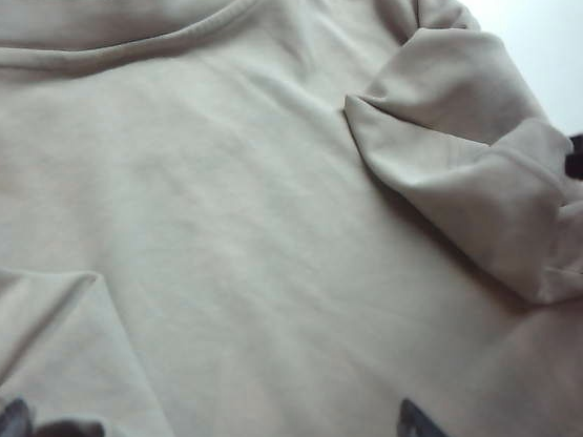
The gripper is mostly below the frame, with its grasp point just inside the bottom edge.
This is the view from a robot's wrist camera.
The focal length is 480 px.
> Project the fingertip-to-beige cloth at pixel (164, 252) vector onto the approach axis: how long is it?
Approximately 104 mm.
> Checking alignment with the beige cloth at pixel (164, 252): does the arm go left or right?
Left.
